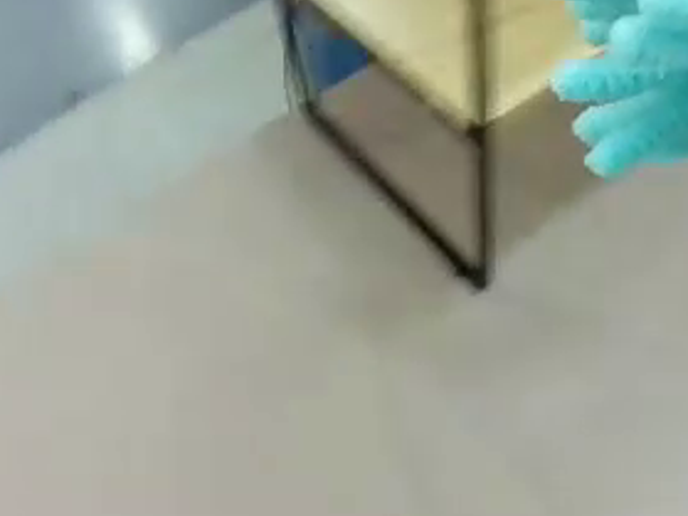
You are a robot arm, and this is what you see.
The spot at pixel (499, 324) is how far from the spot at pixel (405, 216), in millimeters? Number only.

112

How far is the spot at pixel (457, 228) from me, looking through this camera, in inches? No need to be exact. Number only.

25

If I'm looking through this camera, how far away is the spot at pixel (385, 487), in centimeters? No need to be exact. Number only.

52

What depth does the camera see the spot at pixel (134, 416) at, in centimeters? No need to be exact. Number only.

55

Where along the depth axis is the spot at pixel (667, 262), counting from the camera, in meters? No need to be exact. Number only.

0.62

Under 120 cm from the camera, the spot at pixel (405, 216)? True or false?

true

